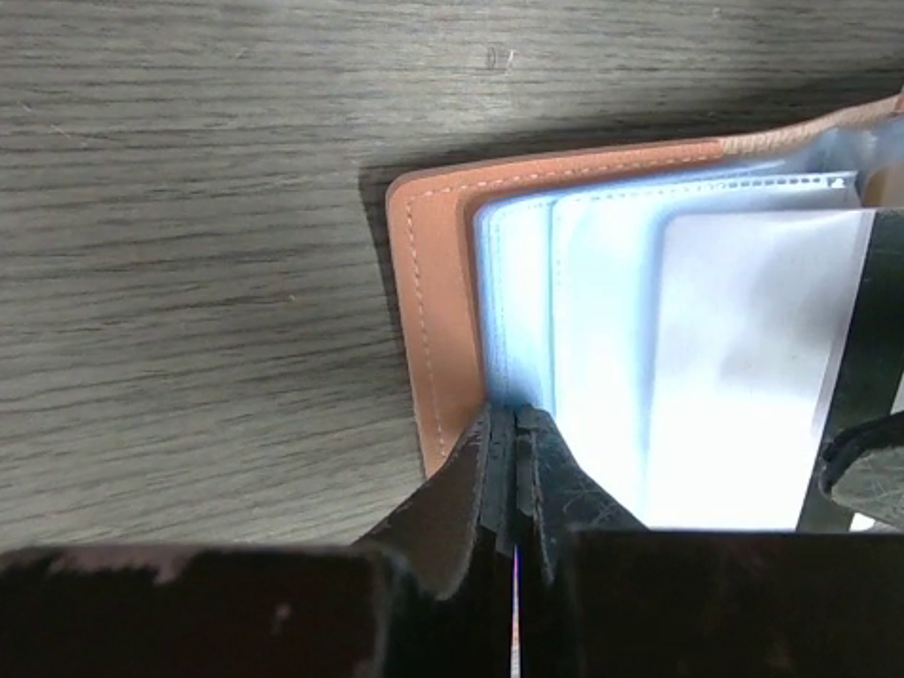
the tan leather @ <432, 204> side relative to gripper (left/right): left
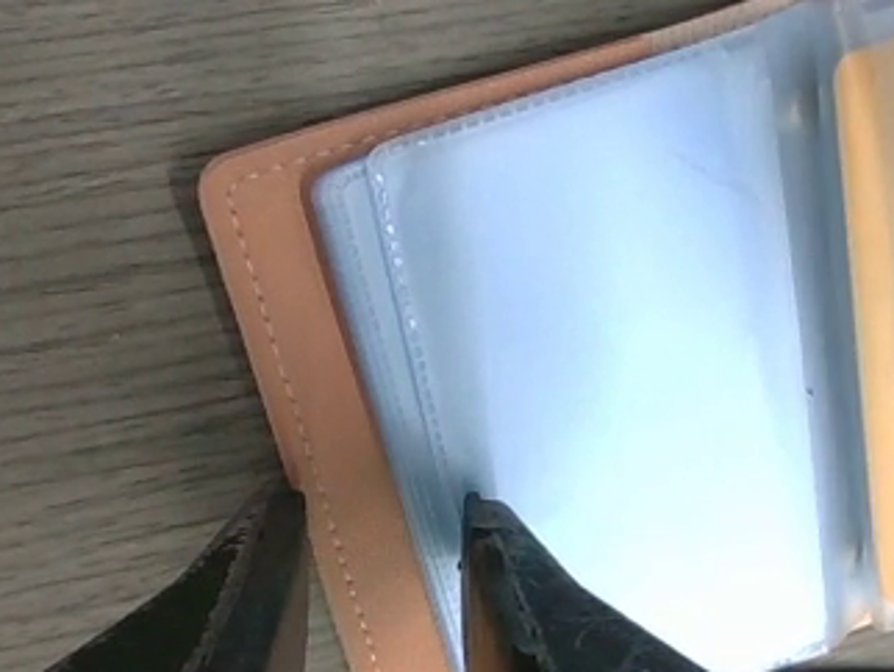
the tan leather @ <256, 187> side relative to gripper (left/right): left
